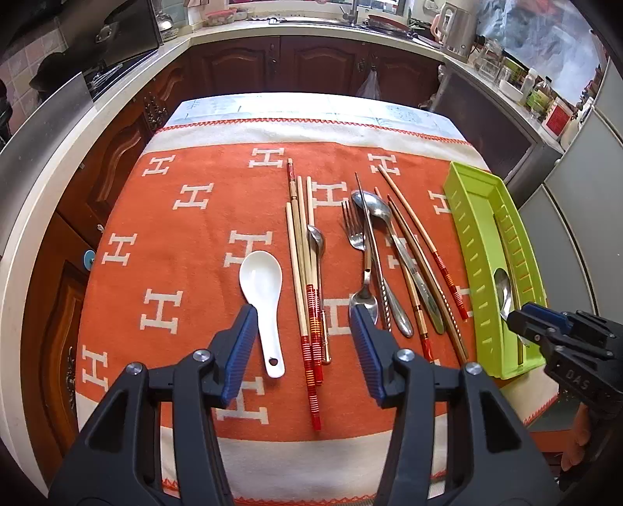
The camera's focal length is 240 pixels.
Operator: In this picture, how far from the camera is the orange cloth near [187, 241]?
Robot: 249 millimetres
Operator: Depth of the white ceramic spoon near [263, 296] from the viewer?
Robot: 217 millimetres
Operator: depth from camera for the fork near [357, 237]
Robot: 265 millimetres
